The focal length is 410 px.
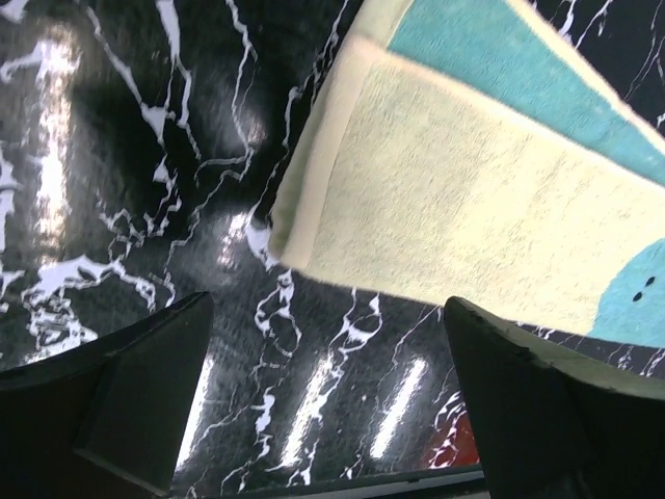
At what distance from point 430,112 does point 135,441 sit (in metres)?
0.163

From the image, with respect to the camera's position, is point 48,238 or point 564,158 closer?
point 48,238

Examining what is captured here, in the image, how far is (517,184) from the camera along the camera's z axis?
217 mm

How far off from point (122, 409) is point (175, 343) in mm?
29

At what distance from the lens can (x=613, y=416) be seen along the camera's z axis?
2.43 inches

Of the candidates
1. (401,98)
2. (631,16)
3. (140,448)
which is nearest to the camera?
(140,448)

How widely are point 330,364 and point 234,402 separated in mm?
57

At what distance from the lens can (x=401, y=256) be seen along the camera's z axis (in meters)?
0.210

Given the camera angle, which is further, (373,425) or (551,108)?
(373,425)

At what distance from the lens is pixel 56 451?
67mm

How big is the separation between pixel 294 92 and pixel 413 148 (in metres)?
0.061

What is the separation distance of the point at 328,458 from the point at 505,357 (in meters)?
0.216

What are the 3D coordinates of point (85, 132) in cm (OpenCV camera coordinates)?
(-8.6, -4.2, 13.9)

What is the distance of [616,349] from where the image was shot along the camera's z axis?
34.5 cm

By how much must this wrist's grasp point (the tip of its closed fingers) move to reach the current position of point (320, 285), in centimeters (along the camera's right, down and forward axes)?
(-0.5, -0.3, 5.5)

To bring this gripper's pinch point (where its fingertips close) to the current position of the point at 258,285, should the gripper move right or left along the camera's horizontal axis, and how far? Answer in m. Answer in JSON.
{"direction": "left", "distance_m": 0.034}

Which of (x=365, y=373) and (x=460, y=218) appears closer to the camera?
(x=460, y=218)

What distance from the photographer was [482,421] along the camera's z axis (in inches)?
4.49

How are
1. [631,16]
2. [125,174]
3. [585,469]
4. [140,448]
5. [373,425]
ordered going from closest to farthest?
[585,469], [140,448], [125,174], [631,16], [373,425]

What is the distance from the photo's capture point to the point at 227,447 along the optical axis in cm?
23.6

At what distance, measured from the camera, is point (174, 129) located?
0.148m

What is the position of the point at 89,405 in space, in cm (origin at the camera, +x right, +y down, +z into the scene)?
(-4.6, 2.9, 7.5)

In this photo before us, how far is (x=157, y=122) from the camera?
145 millimetres

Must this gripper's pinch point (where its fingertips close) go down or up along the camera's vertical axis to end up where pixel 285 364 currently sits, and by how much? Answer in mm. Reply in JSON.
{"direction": "down", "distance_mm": 41}

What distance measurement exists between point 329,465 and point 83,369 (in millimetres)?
242

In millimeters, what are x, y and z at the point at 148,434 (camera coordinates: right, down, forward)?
(-46, 44, 99)

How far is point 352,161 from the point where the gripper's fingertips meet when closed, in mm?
67
